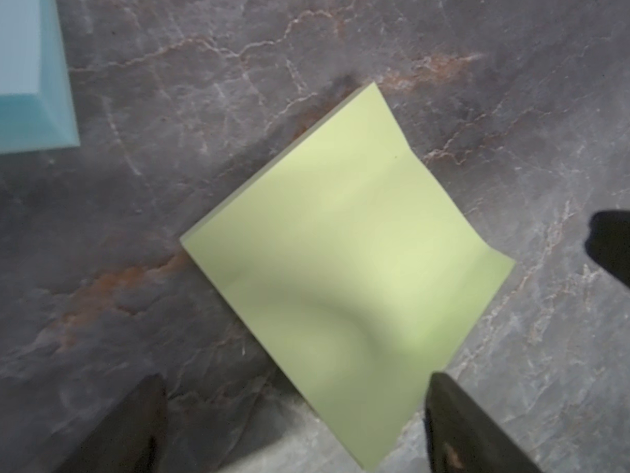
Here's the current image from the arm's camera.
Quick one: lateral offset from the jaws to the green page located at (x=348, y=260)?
Roughly 1.9 cm right.
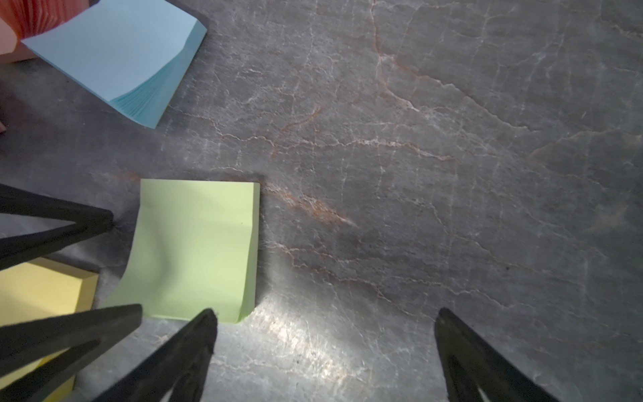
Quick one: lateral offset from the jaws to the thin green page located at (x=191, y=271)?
Roughly 8.1 cm left.
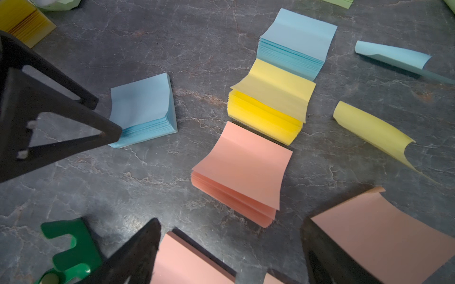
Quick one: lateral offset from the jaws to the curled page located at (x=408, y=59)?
Roughly 20.8 cm right.
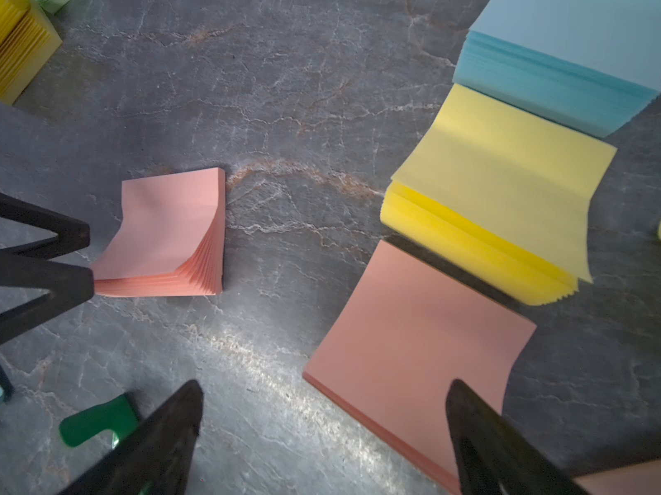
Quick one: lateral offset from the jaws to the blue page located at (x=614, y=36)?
Roughly 12.9 cm right.
